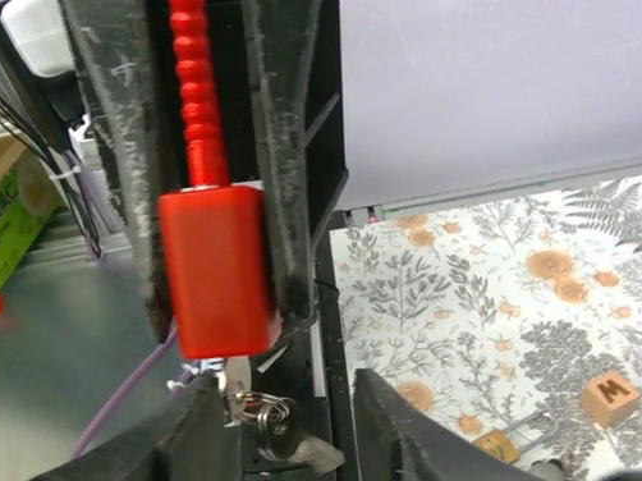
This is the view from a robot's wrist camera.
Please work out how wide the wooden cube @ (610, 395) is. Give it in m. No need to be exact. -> roughly 0.04 metres
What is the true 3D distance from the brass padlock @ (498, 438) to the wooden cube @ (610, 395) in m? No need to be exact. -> roughly 0.09 metres
